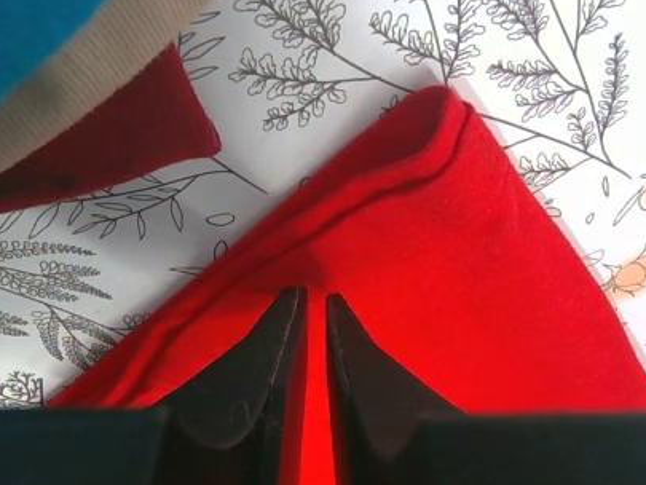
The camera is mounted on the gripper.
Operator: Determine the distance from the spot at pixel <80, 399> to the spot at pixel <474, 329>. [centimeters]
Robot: 10.8 cm.
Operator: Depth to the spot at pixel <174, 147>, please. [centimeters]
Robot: 10.1 cm.
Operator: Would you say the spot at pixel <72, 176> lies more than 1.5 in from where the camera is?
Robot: Yes.
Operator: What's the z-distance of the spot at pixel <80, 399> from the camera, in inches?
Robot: 6.2 in.
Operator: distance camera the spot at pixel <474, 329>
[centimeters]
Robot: 17.9 cm.
